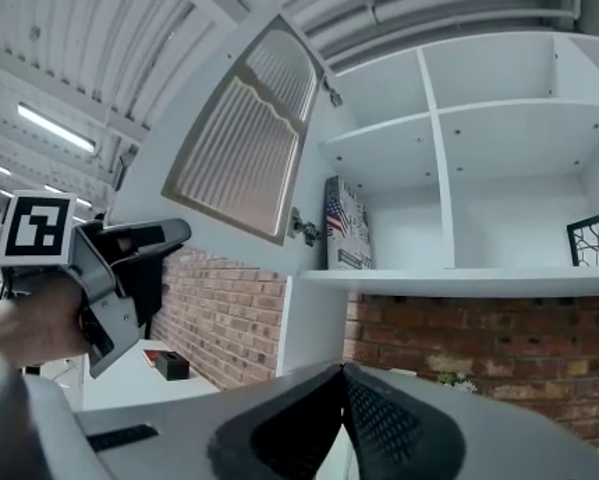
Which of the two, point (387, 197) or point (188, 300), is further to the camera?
point (188, 300)

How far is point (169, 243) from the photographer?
0.21 meters

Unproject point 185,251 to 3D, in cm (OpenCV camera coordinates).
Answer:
(-89.0, 8.1, 161.7)

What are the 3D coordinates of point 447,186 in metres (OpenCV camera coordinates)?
(0.221, -0.088, 0.266)

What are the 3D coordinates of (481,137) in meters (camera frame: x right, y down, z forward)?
(0.359, -0.225, 0.312)

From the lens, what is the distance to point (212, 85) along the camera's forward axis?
29.9cm

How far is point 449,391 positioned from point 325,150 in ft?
1.69

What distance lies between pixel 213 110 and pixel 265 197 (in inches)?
6.32

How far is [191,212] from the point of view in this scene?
0.28 metres

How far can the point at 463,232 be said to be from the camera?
1.363 ft

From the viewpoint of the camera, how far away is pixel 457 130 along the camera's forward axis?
324mm

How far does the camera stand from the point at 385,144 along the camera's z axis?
1.397ft

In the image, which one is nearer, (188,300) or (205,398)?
(205,398)

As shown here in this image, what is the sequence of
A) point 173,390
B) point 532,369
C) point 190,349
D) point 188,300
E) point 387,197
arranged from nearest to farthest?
point 532,369 → point 387,197 → point 173,390 → point 190,349 → point 188,300

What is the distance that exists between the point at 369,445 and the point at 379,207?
0.59 m

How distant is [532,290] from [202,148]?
0.58m

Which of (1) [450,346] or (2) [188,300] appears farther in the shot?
(2) [188,300]

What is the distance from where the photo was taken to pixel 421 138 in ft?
1.24

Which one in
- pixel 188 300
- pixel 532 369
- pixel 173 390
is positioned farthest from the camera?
pixel 188 300

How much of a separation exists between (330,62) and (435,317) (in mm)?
1400

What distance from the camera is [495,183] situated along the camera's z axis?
390 mm

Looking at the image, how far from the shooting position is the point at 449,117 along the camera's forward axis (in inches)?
12.11

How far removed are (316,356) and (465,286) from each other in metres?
0.34
